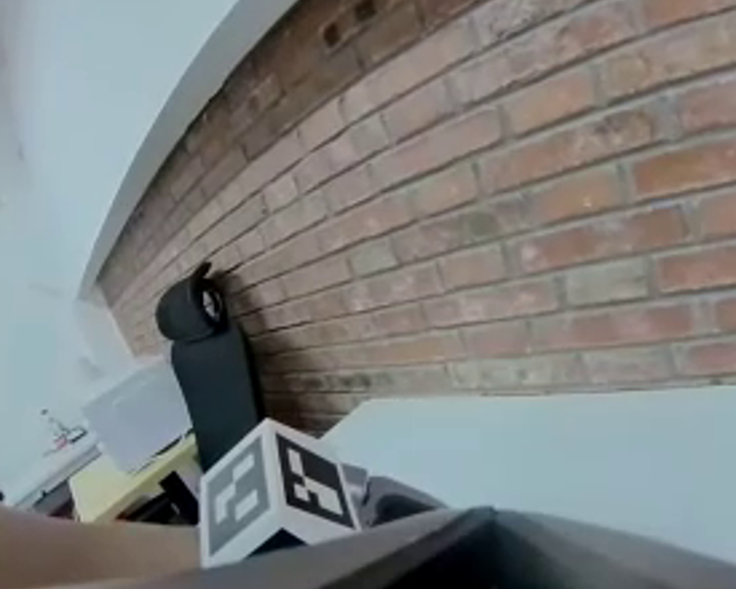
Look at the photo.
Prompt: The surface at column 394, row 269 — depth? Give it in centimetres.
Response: 66.0

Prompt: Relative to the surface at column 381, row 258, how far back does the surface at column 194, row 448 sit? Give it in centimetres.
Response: 52.5

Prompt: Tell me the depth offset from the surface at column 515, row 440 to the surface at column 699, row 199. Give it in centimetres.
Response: -16.7

